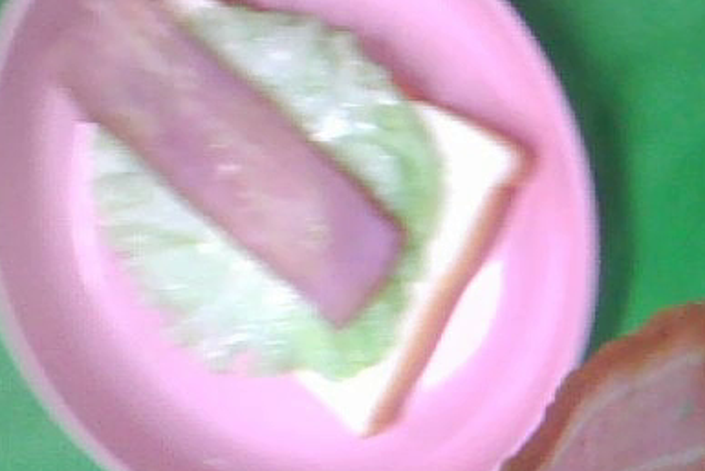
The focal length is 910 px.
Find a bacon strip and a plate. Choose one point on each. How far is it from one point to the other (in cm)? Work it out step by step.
Bacon strip: pixel (215, 136), depth ≈ 28.1 cm
Plate: pixel (238, 455), depth ≈ 32.2 cm
Gap across the image ≈ 10.2 cm
Depth gap = 32.2 - 28.1 = 4.1 cm
Total distance = √(gap across the image² + depth gap²) = √(10.2² + 4.1²) = 11.0 cm
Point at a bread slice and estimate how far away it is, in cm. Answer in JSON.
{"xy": [484, 164], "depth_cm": 27.1}
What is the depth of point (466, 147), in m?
0.271
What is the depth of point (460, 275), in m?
0.284
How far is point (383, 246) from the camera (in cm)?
27.5
